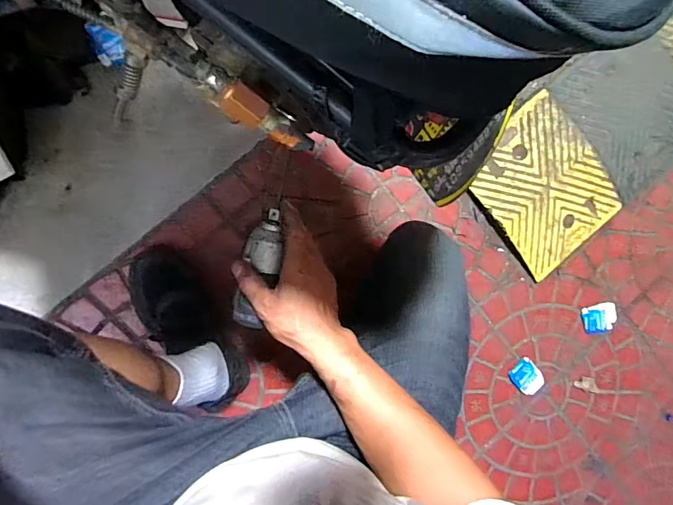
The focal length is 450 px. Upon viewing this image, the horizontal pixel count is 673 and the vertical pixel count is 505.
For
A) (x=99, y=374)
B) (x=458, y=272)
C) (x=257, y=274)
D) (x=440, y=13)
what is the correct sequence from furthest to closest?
(x=458, y=272), (x=257, y=274), (x=99, y=374), (x=440, y=13)

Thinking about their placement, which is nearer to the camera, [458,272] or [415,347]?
[415,347]

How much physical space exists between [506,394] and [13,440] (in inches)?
32.73

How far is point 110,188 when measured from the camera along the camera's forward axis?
78.0 centimetres

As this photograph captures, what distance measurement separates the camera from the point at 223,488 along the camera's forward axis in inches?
16.58

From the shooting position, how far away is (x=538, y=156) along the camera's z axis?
2.716 feet

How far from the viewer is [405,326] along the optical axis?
0.580 m

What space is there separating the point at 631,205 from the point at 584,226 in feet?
0.432

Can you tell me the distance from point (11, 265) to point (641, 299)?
1.201 m

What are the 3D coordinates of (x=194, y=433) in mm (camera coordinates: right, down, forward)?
(-143, 186, 485)

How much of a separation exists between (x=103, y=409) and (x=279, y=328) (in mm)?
174

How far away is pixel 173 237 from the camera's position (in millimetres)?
781

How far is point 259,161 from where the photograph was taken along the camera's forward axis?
807 millimetres

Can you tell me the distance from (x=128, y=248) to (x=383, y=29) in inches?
28.84

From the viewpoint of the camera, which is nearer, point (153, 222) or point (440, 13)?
point (440, 13)

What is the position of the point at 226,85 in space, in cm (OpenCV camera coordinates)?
(-7.3, -11.3, 31.1)

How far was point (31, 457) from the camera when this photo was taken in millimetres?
369

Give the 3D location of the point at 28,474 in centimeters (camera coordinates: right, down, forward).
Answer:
(-23.1, 16.8, 37.0)

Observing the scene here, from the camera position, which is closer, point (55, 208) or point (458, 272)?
point (458, 272)

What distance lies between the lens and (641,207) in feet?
2.953

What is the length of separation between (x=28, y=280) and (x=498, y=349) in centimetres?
84.3

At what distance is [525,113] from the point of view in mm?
829

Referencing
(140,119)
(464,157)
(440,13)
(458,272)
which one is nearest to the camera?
(440,13)
